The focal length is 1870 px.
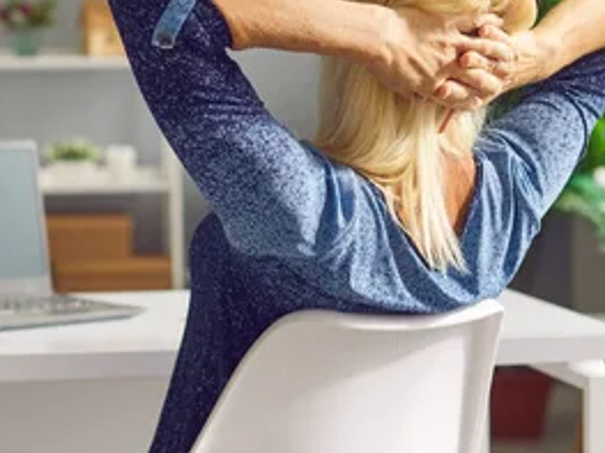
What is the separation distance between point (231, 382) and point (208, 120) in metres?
0.30

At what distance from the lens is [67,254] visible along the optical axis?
18.4ft

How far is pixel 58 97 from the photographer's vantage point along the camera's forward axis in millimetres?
5956

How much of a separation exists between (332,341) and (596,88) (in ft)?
1.63

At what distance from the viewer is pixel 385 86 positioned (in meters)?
1.83

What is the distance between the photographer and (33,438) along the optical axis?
303 centimetres

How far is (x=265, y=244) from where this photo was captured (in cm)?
177

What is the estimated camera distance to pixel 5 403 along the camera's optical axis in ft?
9.98

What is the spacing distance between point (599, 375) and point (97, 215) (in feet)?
11.5

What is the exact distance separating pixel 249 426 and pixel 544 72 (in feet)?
1.63

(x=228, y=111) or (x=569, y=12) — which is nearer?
(x=228, y=111)

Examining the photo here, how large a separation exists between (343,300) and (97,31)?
3860 millimetres

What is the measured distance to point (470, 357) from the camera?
2.01 metres

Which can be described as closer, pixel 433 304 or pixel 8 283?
pixel 433 304

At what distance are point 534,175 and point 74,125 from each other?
4048 millimetres

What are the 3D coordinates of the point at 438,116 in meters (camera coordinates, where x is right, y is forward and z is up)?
(0.14, 1.89, 0.11)

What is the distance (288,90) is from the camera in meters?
5.08

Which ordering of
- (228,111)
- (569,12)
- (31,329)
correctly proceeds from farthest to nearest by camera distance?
1. (31,329)
2. (569,12)
3. (228,111)

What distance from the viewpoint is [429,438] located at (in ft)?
6.57

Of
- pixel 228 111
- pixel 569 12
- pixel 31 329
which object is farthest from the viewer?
pixel 31 329

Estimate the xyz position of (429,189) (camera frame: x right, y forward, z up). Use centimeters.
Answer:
(13, 187, 4)

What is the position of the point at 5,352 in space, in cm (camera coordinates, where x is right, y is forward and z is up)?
(-38, 241, -16)
